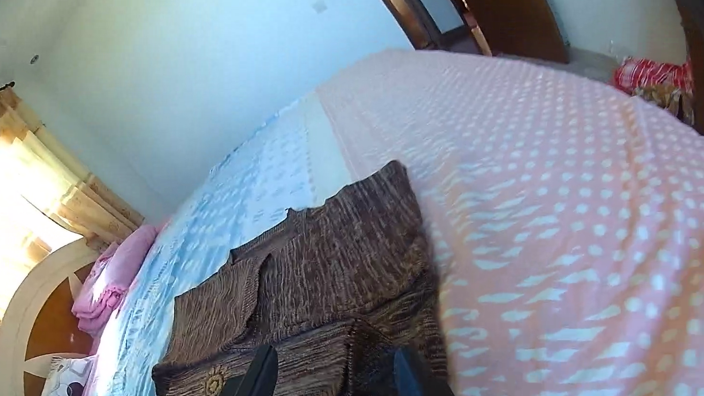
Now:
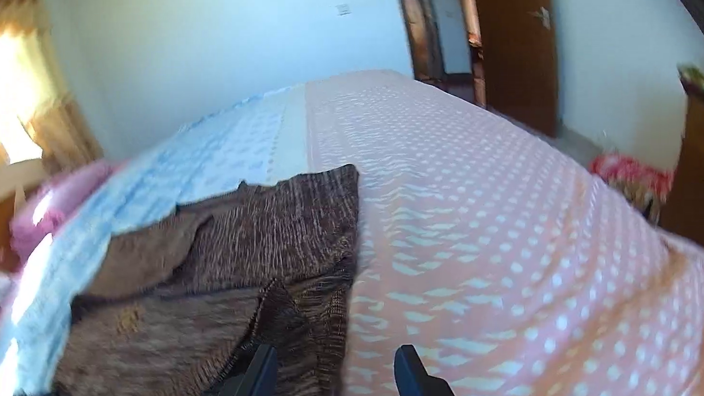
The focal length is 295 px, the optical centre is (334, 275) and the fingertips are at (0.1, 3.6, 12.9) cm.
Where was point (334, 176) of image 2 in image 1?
[382, 178]
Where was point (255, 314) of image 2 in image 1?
[346, 356]
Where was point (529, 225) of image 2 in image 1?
[596, 175]
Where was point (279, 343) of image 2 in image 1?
[376, 381]
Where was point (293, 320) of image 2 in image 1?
[386, 353]
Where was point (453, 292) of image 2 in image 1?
[545, 277]
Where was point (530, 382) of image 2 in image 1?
[639, 361]
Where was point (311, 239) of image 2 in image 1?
[381, 255]
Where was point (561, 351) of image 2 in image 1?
[663, 316]
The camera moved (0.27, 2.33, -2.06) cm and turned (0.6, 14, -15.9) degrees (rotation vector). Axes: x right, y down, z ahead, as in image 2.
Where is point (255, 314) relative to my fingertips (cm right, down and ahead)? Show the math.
In image 1: (346, 356)
Lens distortion: small
Without the rotation = (346, 356) rotated by (-0.6, -14, 15.9) degrees = (250, 352)
Parallax in y = 352 - 314 = 38 px
Pixels from centre = 352 - 275 = 77 px
Depth = (focal length * move down - pixels from centre * move ahead) / parallax = (295 * 2.33 - 77 * (-2.06)) / 38 = (687.35 - (-158.62)) / 38 = 845.97 / 38 = 22.3 cm
Right of the camera ~ -6.2 cm
Down from the camera ~ 3.1 cm
Offset = (right, down, depth) - fingertips = (-6.2, 3.1, 22.3) - (0.1, 3.6, 12.9) = (-6.3, -0.5, 9.4) cm
Is that point where the fingertips would close? no
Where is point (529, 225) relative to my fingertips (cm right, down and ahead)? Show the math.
In image 1: (596, 175)
Lens distortion: too large to triangulate
Depth ~ 23.1 cm
Right of the camera ~ 18.4 cm
Down from the camera ~ -4.7 cm
Offset = (right, down, depth) - fingertips = (18.4, -4.7, 23.1) - (0.1, 3.6, 12.9) = (18.3, -8.3, 10.2) cm
Is that point where the fingertips would close? no
